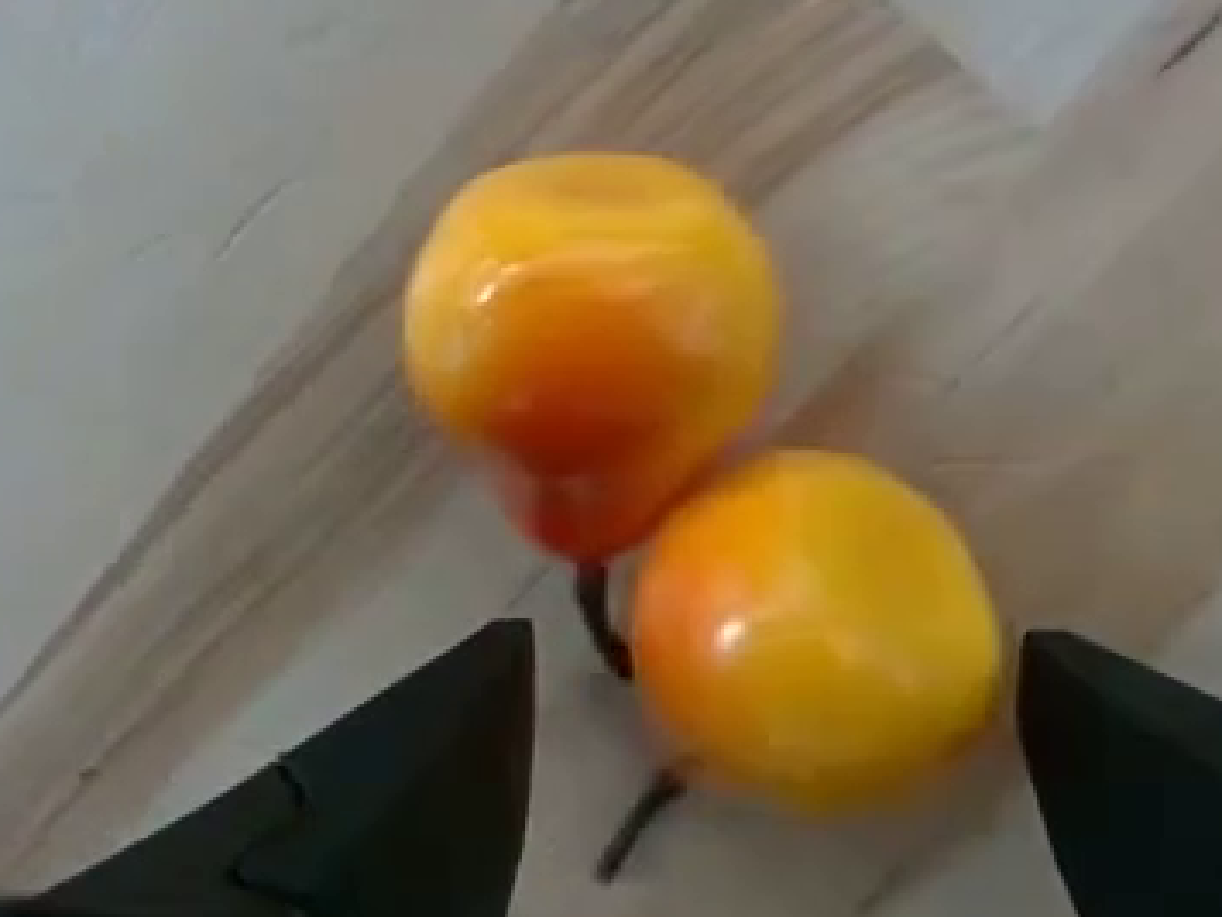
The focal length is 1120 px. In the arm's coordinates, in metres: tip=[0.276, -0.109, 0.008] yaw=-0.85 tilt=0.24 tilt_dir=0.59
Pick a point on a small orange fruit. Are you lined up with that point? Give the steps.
Small orange fruit: pixel (811, 609)
Going straight down, the gripper lands at: (782, 671)
Gap right in the image ≈ -0.001 m
Gap up in the image ≈ 0.011 m
Image right, in the arm's axes = (cos(yaw), sin(yaw)) = (cos(-0.85), sin(-0.85)) = (0.660, -0.751)
Image up, in the arm's axes = (-sin(yaw), cos(yaw)) = (0.751, 0.660)
Move = gap right × image right + gap up × image up = -0.001 × (0.660, -0.751) + 0.011 × (0.751, 0.660) = (0.008, 0.008) m
Goal = tip + move = (0.276, -0.109) + (0.008, 0.008) = (0.284, -0.101) m
Distance to move = √(0.008² + 0.008²) = 0.011 m
Lined up (within 0.02 m)? 0.011 < 0.02, so yes
